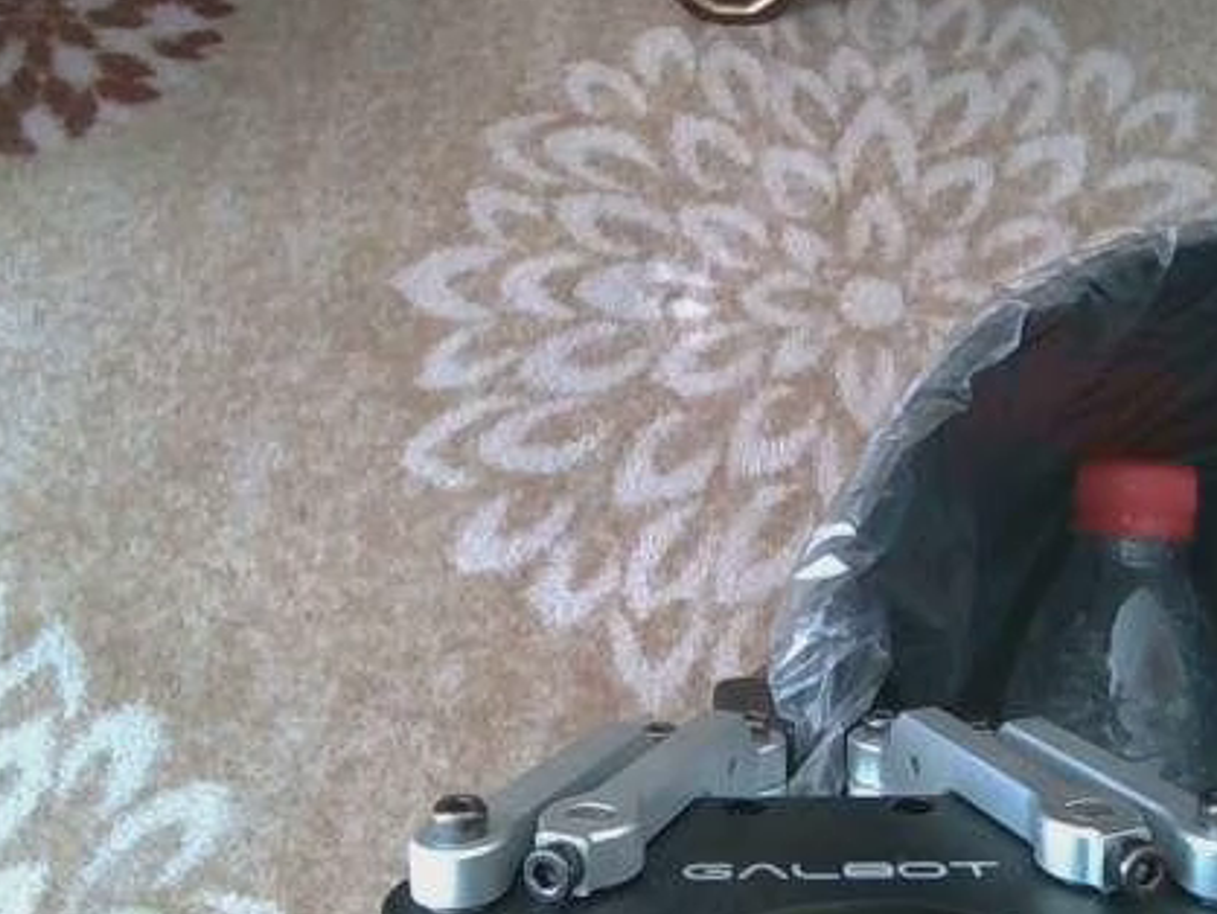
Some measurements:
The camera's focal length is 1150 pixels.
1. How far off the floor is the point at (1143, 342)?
10.9 inches
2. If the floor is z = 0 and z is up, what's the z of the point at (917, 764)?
11.9 inches
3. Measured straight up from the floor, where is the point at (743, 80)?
0.0 inches
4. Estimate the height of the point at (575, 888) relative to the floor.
13.1 inches
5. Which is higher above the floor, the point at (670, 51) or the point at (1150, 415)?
The point at (1150, 415)
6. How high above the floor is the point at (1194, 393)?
10.3 inches
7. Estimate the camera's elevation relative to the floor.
18.4 inches
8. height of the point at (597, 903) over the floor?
13.0 inches
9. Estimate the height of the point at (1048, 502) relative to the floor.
9.5 inches
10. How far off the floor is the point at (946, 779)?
12.1 inches
